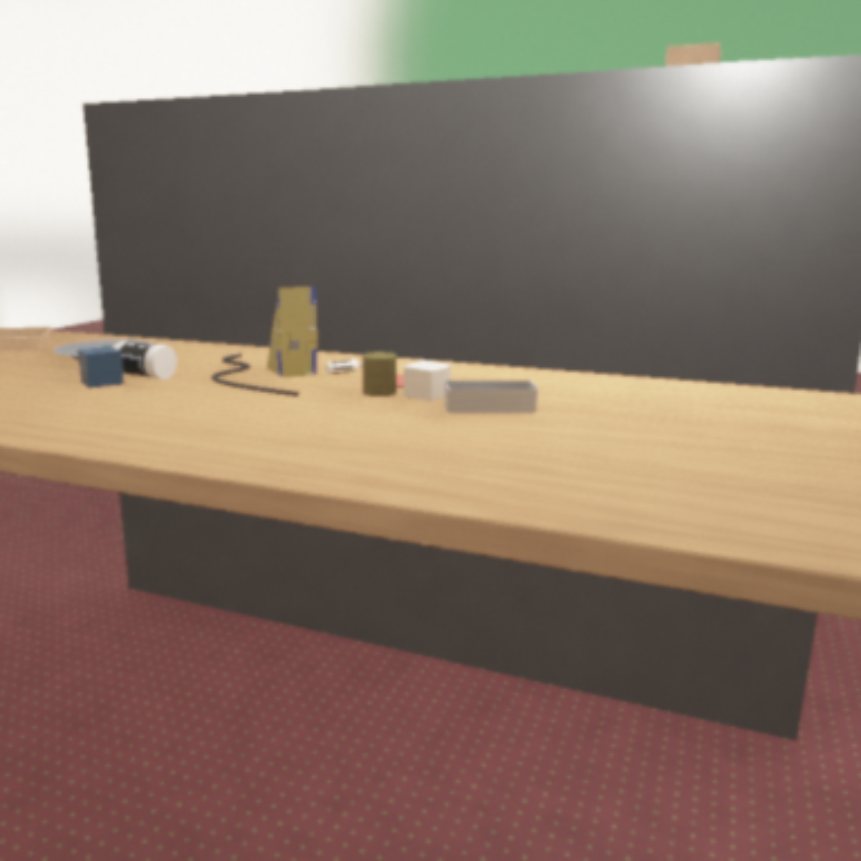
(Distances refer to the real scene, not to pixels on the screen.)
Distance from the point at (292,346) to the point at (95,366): 0.258 m
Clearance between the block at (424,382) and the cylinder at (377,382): 0.012 m
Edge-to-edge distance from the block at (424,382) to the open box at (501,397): 0.019 m
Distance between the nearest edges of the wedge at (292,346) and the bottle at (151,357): 0.128 m
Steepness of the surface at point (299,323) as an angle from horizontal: 90°
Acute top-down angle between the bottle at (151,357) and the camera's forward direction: 65°
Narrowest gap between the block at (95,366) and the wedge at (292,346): 0.203 m
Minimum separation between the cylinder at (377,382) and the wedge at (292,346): 0.122 m
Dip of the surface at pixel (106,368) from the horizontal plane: 90°
